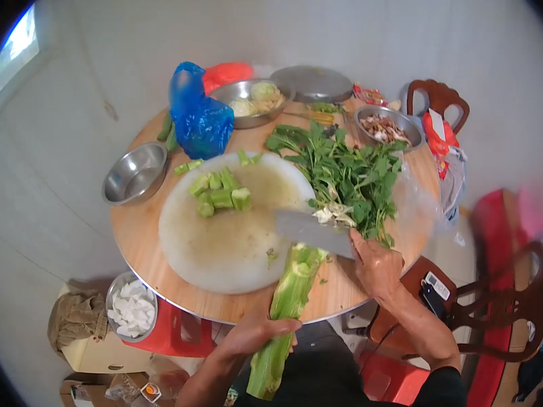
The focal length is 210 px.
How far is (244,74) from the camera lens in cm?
94.4

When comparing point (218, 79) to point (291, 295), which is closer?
point (291, 295)

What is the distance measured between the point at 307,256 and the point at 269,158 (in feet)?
1.13

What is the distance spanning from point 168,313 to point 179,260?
375mm

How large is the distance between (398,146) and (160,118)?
0.96 m

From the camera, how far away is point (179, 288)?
1.419 feet

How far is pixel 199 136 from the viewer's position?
0.57 metres

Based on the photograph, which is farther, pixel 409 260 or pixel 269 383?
pixel 409 260

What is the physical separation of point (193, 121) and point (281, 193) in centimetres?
33.4

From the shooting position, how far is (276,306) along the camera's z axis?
29.9 cm

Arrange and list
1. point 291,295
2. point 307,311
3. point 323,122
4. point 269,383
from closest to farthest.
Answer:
1. point 269,383
2. point 291,295
3. point 307,311
4. point 323,122

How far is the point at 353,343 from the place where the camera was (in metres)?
0.86

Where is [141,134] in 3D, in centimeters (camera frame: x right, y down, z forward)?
(-60.4, -32.0, 79.0)

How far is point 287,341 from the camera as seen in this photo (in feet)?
0.88

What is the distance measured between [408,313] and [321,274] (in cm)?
21.2

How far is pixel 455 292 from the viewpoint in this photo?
0.58m

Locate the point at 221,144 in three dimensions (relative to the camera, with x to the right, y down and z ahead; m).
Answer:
(-0.163, -0.194, 0.651)

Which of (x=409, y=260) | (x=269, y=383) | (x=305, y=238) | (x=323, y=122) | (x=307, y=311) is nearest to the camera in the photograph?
(x=269, y=383)

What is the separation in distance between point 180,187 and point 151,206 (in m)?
0.12

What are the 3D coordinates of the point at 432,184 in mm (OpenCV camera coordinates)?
(545, -68, 552)

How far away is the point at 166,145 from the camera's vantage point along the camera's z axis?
622 mm

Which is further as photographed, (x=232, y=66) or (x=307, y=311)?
(x=232, y=66)

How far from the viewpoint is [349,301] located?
1.296 ft
